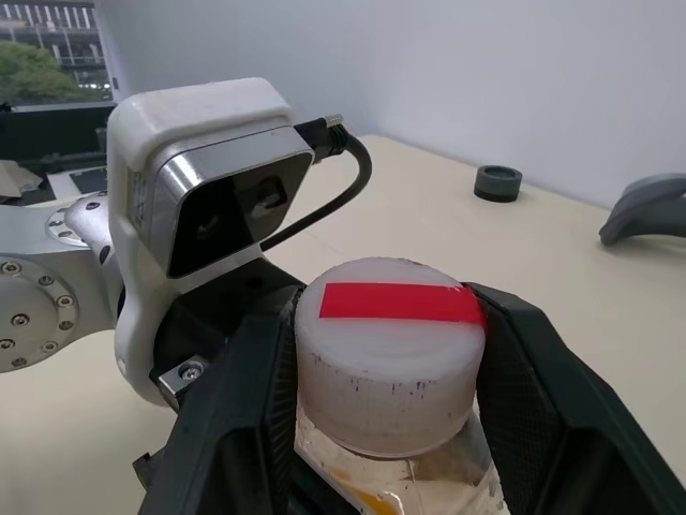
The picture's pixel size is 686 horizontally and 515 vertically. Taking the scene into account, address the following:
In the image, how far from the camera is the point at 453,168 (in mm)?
705

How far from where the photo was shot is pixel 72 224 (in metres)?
0.18

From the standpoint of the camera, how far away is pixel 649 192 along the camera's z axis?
17.40 inches

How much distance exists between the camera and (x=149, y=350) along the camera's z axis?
0.14 m

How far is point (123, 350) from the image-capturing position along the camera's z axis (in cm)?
14.0

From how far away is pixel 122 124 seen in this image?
95 millimetres

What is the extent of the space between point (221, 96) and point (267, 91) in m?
0.01

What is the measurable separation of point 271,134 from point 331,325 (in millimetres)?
55

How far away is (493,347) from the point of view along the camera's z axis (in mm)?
80

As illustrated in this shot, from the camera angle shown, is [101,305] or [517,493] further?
[101,305]

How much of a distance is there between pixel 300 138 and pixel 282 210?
0.03 meters

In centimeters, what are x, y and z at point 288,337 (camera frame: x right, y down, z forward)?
(-0.9, 1.4, 7.8)

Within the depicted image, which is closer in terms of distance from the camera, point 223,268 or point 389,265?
point 389,265

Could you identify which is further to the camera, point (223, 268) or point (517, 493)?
point (223, 268)

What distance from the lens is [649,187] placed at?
0.44m

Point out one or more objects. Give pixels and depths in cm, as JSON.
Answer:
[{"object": "cap", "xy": [388, 348], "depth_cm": 7.6}]

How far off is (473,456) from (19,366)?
0.19 meters

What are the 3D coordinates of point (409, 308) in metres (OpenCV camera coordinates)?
(0.014, 0.010, 0.084)
